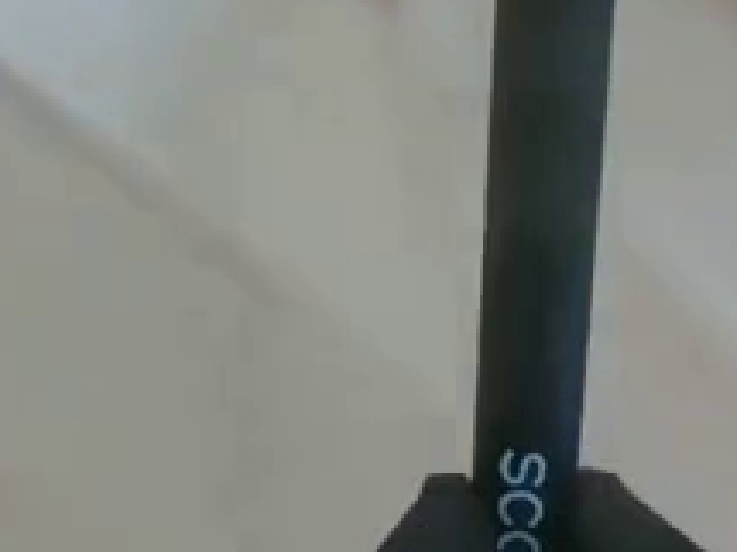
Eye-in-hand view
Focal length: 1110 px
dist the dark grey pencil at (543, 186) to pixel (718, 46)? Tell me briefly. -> From the dark grey pencil at (543, 186) to pixel (718, 46) it is 0.115 m.
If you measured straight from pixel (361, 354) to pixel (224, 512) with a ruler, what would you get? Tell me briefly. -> The segment joining pixel (361, 354) and pixel (224, 512) has a length of 0.031 m.
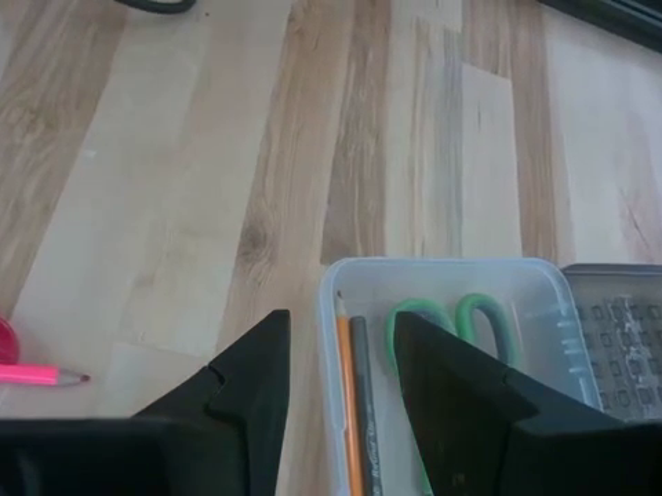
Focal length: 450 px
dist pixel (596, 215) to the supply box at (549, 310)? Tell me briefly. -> From pixel (596, 215) to the supply box at (549, 310) it is 0.127 m.
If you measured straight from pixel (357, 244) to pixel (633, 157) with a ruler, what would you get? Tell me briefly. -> The segment joining pixel (357, 244) and pixel (633, 157) has a length of 0.263 m.
